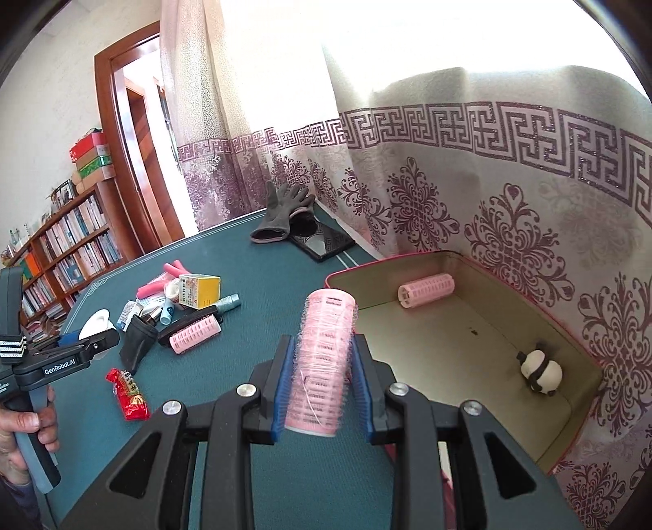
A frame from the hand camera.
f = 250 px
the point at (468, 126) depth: 17 centimetres
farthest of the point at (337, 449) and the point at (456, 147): the point at (456, 147)
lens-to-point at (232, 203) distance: 68 centimetres
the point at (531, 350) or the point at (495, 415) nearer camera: the point at (495, 415)
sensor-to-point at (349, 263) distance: 38 centimetres
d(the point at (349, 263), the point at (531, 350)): 28 centimetres
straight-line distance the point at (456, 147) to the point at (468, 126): 3 centimetres
